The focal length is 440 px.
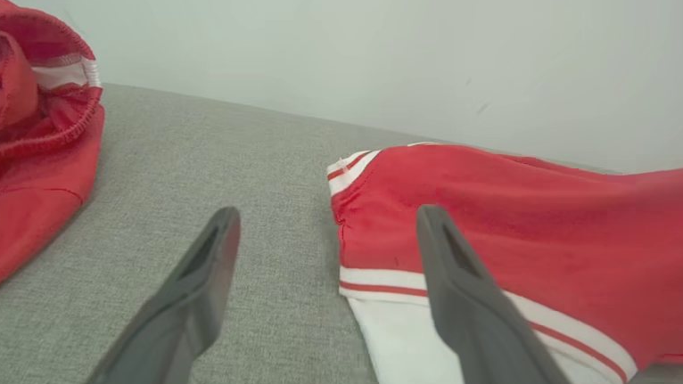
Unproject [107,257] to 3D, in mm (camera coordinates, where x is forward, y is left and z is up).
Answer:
(236, 132, -37)

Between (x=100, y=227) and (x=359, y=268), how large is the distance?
0.158 metres

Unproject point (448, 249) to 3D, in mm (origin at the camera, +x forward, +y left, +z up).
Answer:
(93, -23, -12)

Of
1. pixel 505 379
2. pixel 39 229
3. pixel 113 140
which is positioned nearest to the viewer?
pixel 505 379

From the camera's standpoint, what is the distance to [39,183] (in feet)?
0.804

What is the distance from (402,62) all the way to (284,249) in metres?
0.441

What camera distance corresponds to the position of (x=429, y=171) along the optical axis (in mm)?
292

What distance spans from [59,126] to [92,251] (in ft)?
0.312

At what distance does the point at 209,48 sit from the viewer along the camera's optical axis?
61.2cm

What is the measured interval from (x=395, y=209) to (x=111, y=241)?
0.172m

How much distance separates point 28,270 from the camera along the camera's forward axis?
0.219 meters

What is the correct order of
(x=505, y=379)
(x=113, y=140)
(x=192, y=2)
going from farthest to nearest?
(x=192, y=2) > (x=113, y=140) > (x=505, y=379)

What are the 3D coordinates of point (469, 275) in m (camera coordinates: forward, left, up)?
(0.086, -0.025, -0.017)

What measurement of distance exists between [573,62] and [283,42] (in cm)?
41.6

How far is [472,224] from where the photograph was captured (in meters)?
0.280

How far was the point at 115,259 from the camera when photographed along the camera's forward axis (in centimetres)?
23.6

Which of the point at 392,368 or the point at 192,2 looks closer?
the point at 392,368

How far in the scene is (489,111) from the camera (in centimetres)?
67.0

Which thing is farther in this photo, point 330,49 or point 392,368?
point 330,49

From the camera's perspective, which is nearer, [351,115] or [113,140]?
[113,140]

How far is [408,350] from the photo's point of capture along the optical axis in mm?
219

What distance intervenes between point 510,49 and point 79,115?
1.833 feet

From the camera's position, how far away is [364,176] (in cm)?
28.8
